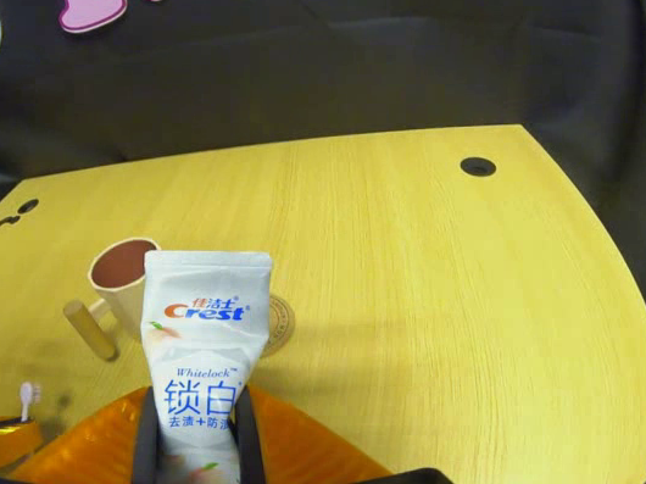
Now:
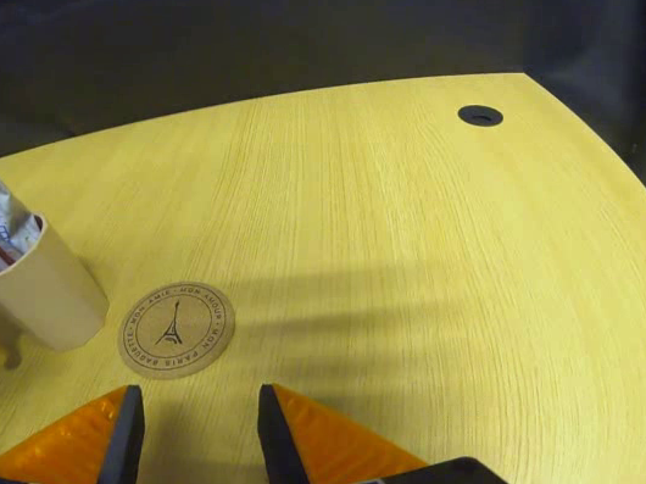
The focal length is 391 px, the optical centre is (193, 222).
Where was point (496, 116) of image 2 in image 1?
[491, 167]
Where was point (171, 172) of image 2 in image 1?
[228, 203]
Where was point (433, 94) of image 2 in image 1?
[441, 145]
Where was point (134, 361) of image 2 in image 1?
hidden
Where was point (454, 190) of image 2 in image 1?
[450, 231]
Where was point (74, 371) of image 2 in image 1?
hidden
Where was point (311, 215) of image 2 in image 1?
[345, 245]
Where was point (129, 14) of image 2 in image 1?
[196, 63]
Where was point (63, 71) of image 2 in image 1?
[129, 105]
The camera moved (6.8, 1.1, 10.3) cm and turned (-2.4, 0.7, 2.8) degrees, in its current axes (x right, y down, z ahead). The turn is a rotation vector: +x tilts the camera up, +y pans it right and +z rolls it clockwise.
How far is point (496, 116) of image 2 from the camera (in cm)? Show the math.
In image 1: (491, 167)
Lens distortion: too large to triangulate
Depth ≈ 32.5 cm
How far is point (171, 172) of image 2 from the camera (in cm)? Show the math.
In image 1: (228, 203)
Lens distortion: too large to triangulate
Depth ≈ 46.2 cm
